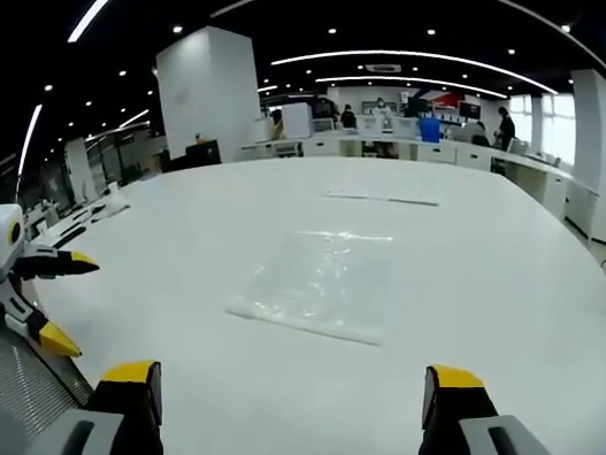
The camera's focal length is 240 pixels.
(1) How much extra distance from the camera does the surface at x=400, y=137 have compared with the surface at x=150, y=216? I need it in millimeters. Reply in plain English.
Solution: It's 1687 mm farther away.
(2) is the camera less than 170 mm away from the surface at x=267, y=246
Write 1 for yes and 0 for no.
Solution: 0
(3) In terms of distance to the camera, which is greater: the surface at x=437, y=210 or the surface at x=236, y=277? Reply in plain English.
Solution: The surface at x=437, y=210 sits farther back.
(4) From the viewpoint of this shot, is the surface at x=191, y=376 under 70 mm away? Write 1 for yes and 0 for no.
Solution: 0
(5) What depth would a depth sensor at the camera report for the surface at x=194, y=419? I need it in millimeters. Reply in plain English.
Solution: Roughly 131 mm.
